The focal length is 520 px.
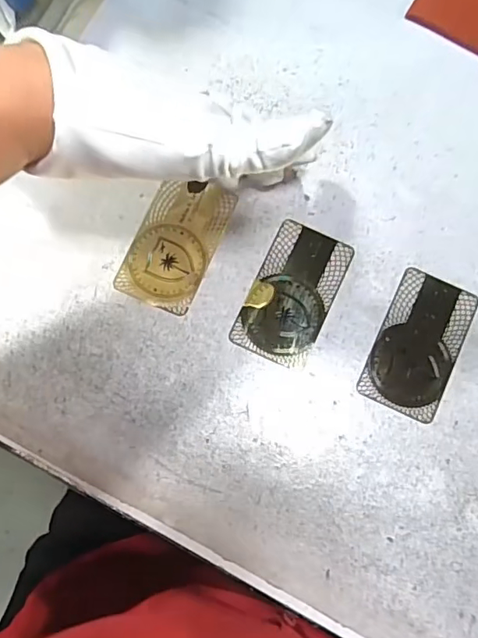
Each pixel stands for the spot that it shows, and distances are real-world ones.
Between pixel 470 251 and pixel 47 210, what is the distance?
0.877ft

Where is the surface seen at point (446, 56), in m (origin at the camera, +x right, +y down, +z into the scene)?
(0.141, -0.177, 0.365)

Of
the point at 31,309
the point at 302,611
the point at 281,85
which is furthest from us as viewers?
the point at 281,85

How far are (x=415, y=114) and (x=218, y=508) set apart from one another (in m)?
0.281

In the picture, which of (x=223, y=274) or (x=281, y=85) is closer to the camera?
(x=223, y=274)

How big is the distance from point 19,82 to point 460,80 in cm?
29.1

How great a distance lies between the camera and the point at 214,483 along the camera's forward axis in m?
0.291

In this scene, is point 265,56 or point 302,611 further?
point 265,56

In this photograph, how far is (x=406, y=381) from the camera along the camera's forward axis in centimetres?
30.9

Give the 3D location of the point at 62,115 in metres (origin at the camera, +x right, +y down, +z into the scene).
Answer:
(-0.065, -0.075, 0.197)

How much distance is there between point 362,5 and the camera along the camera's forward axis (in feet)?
1.215

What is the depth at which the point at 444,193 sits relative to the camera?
34.0cm

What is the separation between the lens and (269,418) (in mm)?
301

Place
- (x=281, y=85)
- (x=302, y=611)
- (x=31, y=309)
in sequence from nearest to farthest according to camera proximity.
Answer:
(x=302, y=611) → (x=31, y=309) → (x=281, y=85)

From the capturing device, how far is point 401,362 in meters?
0.313

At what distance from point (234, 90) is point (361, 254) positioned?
0.138m

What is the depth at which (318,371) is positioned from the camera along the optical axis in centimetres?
30.9

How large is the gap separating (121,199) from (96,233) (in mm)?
27

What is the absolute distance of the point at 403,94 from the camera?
355 millimetres

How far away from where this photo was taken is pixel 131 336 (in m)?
0.311

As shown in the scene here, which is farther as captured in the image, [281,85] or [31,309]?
[281,85]

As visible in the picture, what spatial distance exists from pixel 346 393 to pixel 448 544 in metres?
0.102

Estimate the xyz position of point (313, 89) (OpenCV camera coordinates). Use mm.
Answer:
(50, -152, 356)
